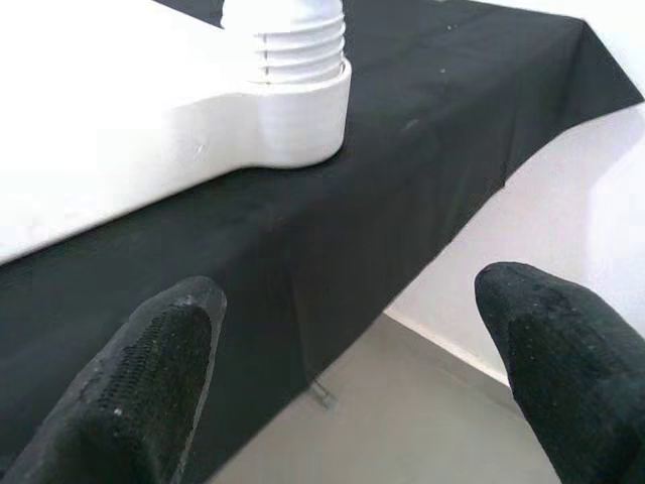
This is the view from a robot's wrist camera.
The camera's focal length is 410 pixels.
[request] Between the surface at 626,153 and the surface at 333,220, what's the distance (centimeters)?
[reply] 50.0 cm
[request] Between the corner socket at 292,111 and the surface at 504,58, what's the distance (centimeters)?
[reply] 28.8 cm
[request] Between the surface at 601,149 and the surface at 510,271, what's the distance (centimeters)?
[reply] 57.8 cm
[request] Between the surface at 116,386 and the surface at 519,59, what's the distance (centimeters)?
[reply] 44.2 cm
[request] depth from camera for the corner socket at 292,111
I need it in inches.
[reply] 7.9 in
